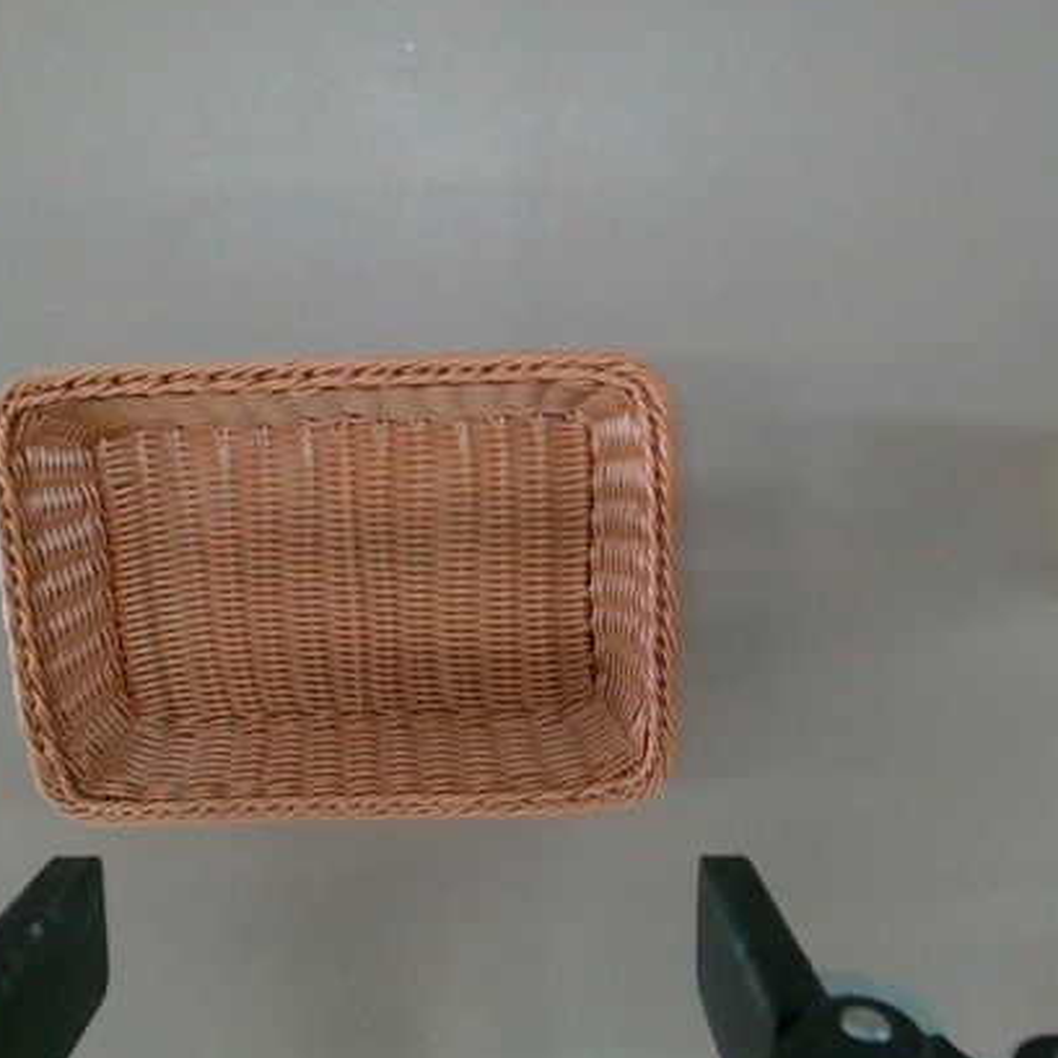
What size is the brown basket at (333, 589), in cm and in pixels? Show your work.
Actual size ~ 33.7 cm
Edge pixels: (2, 599), (674, 578)
Size in the image = sqrt((674 - 2)**2 + (599 - 578)**2) = 672 px
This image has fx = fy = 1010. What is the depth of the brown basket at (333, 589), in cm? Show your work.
Depth = focal length * actual size / size in the image = 1010 * 33.7 / 672 = 50.7 cm
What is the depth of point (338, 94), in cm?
51.7
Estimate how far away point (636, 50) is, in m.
0.51
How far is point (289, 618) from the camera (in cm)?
56.6
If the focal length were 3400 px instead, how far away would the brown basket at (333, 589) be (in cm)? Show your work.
Depth = focal length * actual size / size in the image = 3400 * 33.7 / 672 = 170.5 cm
